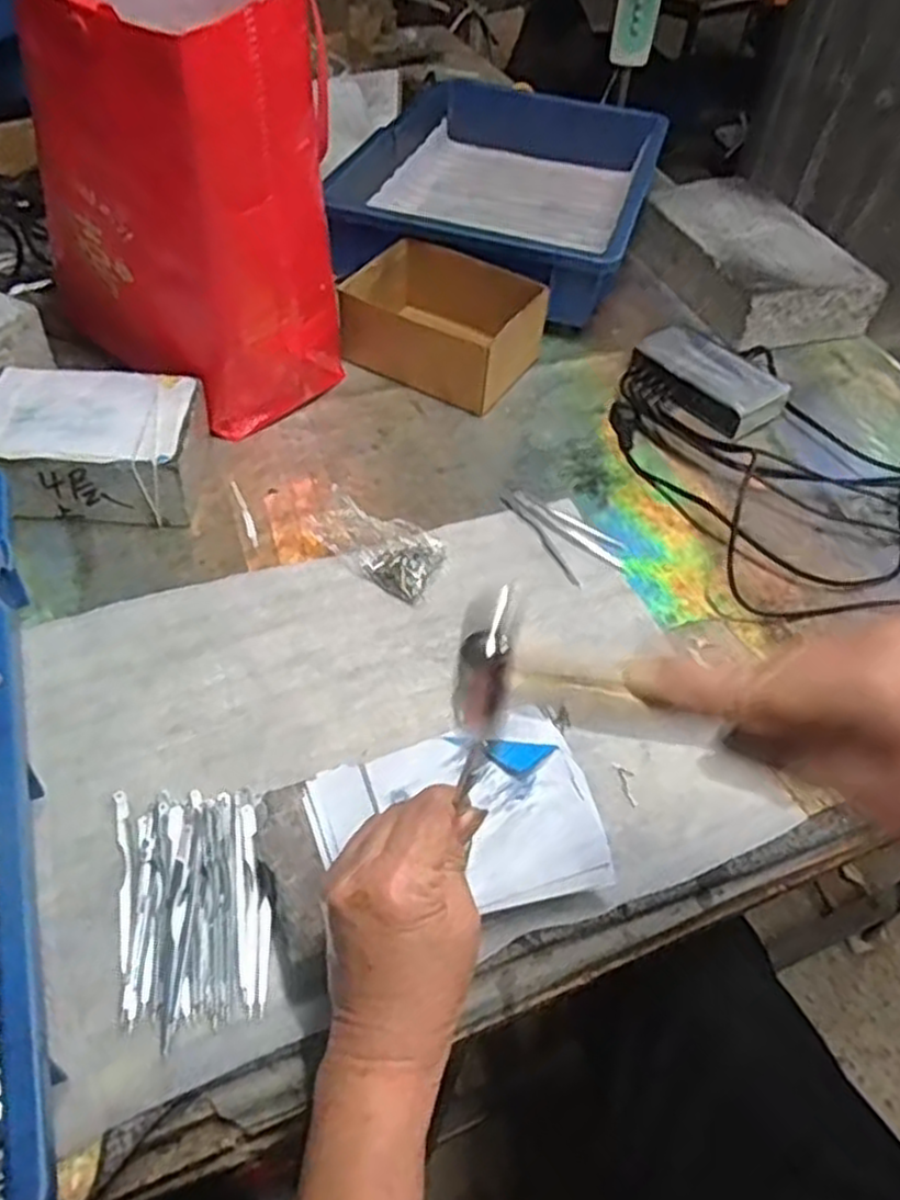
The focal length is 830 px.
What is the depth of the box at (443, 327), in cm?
75.5
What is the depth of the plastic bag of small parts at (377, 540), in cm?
59.6
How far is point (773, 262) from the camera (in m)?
0.860
